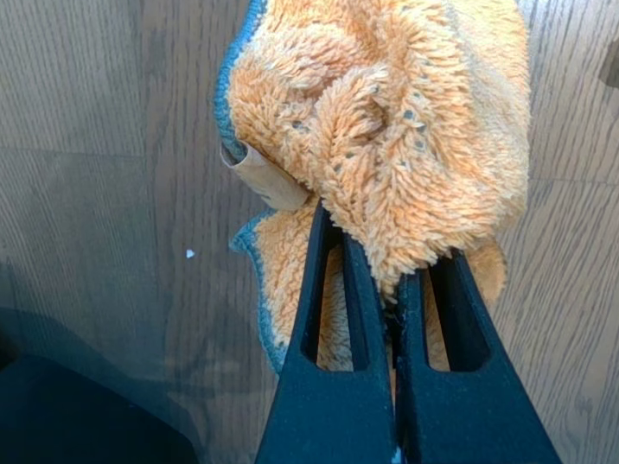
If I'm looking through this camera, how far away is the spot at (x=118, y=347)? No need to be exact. 512 mm
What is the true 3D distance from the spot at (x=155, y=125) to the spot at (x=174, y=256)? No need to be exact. 111 mm
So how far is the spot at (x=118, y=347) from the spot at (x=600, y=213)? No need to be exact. 428 mm
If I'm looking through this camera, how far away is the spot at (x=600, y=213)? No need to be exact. 429 mm
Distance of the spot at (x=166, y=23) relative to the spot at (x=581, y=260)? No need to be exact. 369 mm
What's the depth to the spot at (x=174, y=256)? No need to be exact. 468 mm
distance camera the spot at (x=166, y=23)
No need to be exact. 389 mm
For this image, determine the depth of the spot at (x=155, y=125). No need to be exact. 421 mm
